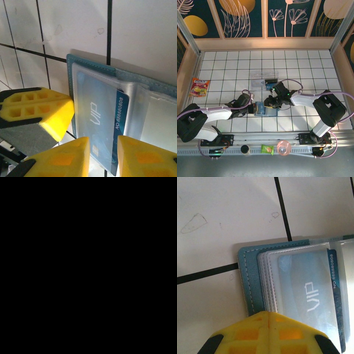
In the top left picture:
Euclidean distance to the blue credit card seen at x=120, y=111 from fingertips = 2.4 centimetres
